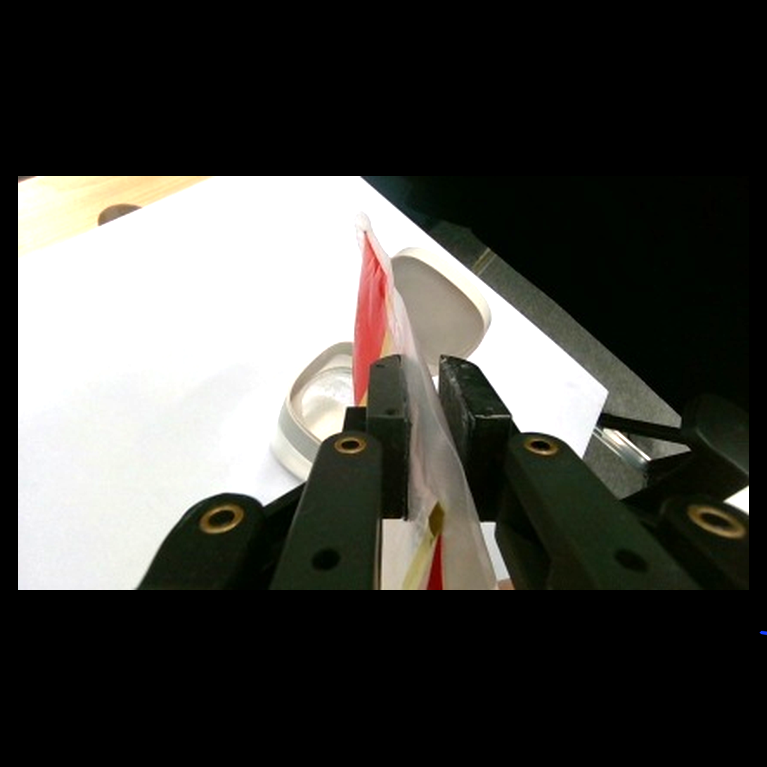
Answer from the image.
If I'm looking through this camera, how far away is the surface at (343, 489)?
0.062 m
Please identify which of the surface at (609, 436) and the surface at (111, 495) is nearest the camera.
The surface at (111, 495)
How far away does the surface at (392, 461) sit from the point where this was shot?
0.081 m
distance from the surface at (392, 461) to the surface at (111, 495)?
0.267 m
